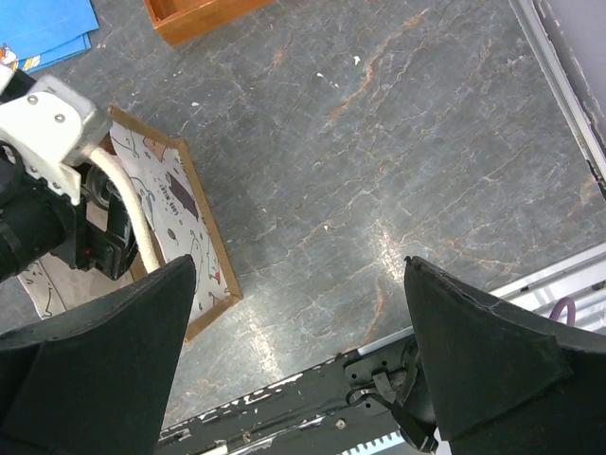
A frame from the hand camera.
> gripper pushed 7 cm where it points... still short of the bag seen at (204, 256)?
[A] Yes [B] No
A
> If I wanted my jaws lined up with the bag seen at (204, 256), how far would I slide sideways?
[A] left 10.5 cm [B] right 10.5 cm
A
